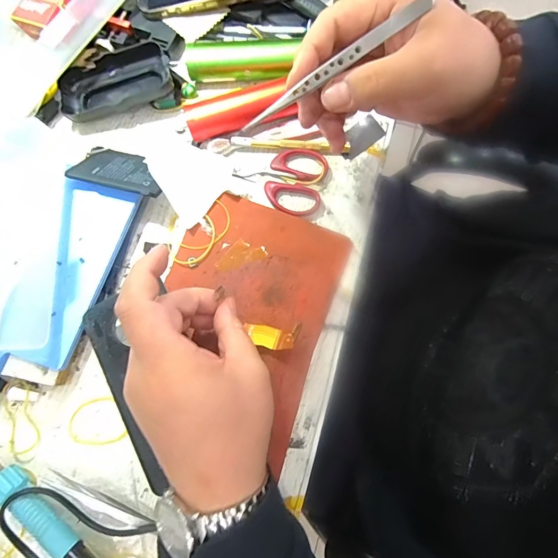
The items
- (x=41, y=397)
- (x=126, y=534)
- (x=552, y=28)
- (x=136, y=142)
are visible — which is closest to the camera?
(x=552, y=28)

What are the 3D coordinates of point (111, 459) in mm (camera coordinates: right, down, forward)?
(-142, 153, 309)

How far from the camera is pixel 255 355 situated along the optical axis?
23.7cm

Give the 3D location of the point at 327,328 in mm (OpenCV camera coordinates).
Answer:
(43, 44, 327)

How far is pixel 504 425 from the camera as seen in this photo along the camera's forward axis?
0.779ft

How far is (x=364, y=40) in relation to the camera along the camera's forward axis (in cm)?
22.0

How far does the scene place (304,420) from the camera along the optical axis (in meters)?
0.313

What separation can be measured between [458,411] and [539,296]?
0.098 m

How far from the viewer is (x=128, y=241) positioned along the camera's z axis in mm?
338

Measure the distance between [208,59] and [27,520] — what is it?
42.4 cm

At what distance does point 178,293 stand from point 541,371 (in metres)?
0.238

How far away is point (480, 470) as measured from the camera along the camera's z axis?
23.5 cm

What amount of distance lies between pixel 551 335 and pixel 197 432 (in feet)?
0.735

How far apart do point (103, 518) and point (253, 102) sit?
37.2cm

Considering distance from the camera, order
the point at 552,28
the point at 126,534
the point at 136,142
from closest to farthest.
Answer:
1. the point at 552,28
2. the point at 126,534
3. the point at 136,142

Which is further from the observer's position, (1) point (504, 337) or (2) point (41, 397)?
(2) point (41, 397)

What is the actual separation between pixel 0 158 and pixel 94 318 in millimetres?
176

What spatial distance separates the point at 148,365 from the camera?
19.0cm

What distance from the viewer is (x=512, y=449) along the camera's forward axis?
0.745 feet

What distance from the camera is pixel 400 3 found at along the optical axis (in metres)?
0.216

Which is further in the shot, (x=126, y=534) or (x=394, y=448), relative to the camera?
(x=394, y=448)

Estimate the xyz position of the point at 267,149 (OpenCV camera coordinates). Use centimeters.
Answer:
(-1.1, -12.6, 35.7)

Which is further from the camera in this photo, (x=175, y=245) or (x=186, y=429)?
(x=175, y=245)
